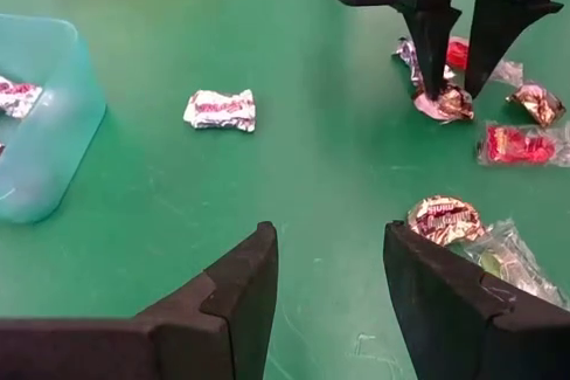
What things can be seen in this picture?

Several wrapped candies, a translucent teal container and black gripper fingers are visible on and above a green surface.

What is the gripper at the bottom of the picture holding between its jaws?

Nothing

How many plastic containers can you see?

One

